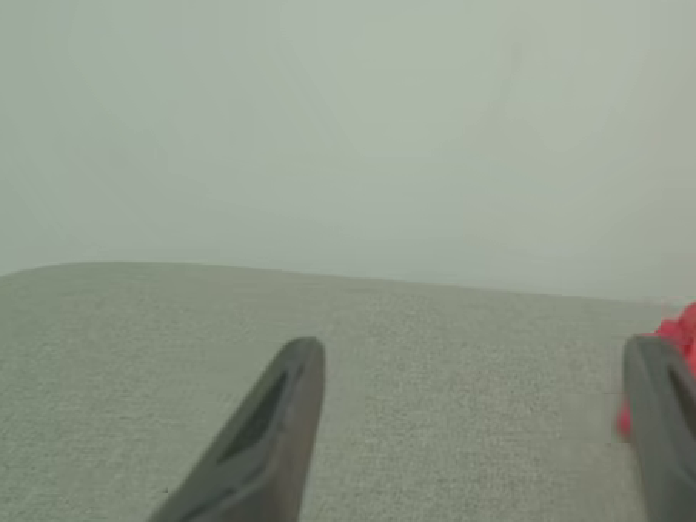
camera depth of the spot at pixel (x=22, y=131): 67.6cm
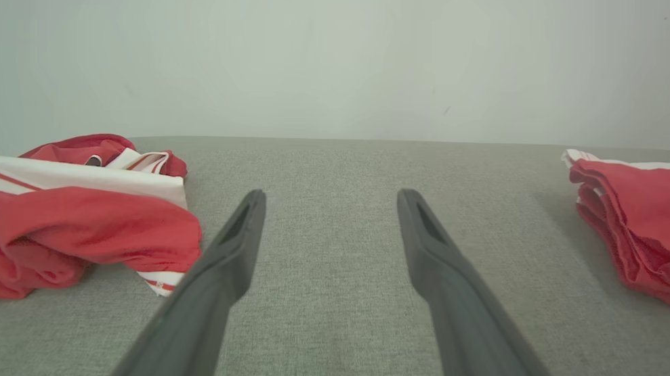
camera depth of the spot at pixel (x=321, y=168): 37.1cm
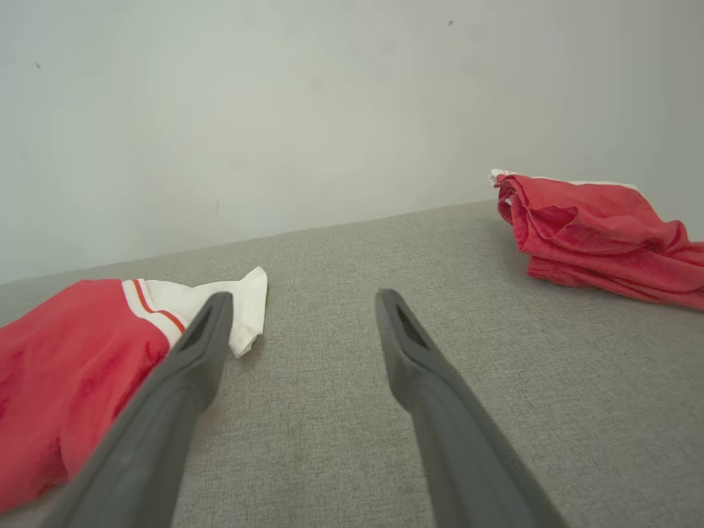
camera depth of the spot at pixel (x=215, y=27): 49.0cm
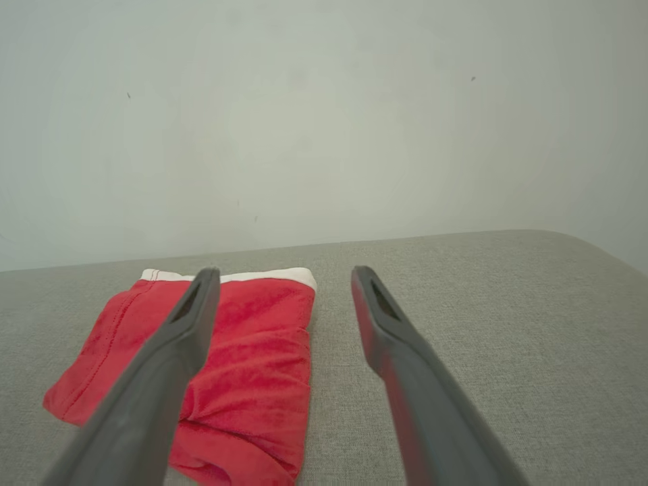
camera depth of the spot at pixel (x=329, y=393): 23.5cm
